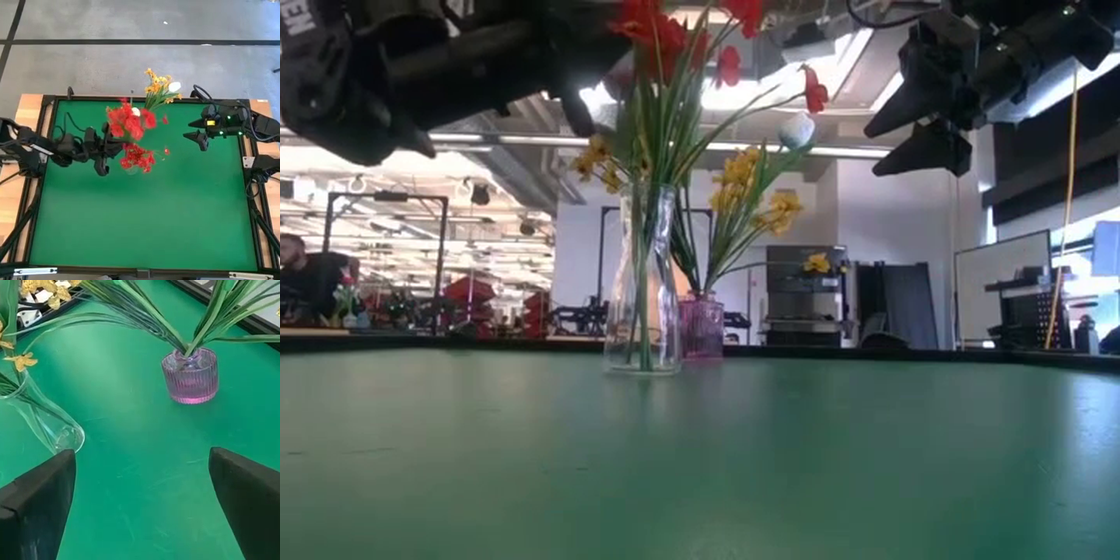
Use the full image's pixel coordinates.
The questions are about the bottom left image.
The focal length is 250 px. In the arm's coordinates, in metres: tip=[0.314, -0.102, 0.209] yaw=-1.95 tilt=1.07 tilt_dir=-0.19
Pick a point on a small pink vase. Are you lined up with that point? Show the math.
Small pink vase: at (190, 375)
Where the gripper would land, going straight down: (189, 551)
Offset right in the picture ≈ 0.041 m
Offset up in the picture ≈ 0.189 m
Picture right, in the arm's axes = (cos(yaw), sin(yaw)) = (cos(-1.95), sin(-1.95)) = (-0.370, -0.929)
Picture up, in the arm's axes = (-sin(yaw), cos(yaw)) = (0.929, -0.370)
Move = offset right × picture right + offset up × picture up = 0.041 × (-0.370, -0.929) + 0.189 × (0.929, -0.370) = (0.160, -0.108) m
New position = tip + move = (0.314, -0.102) + (0.160, -0.108) = (0.474, -0.210) m
Length of the move = √(0.160² + (-0.108)²) = 0.193 m
Lined up (within 0.02 m)? 0.193 ≥ 0.02, so no
